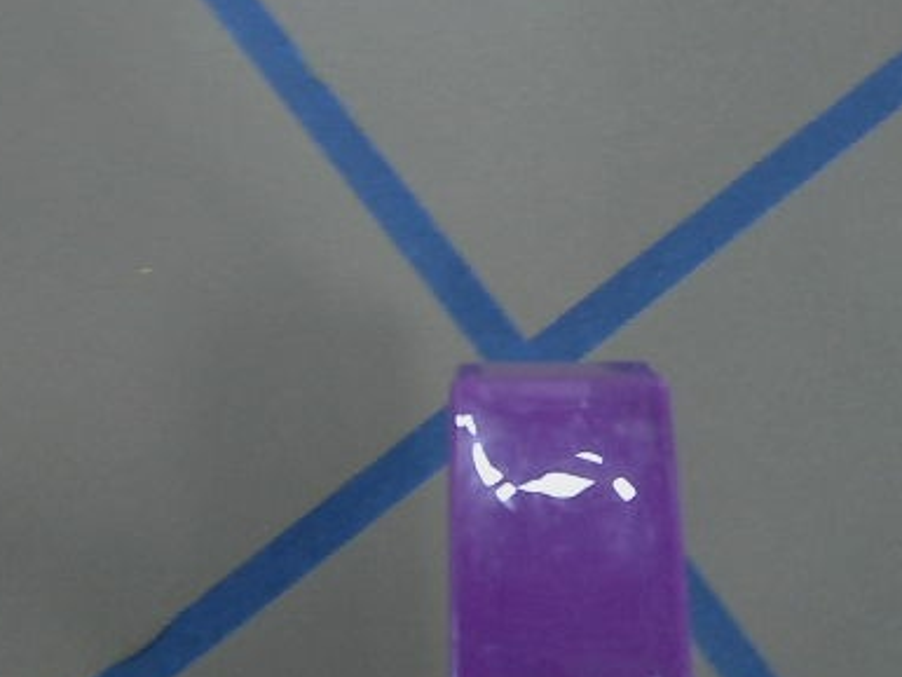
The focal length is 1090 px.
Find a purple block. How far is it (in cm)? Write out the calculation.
Pixel: (565, 525)
Edge pixels: (450, 552), (682, 552)
Size in the image = 682 − 450 = 232 px
Real size ≈ 3.1 cm
Depth = focal length × real size / size in the image = 1090 × 3.1 / 232 = 14.6 cm
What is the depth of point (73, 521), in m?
0.231
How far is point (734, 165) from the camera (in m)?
0.243
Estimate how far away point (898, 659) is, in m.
0.223
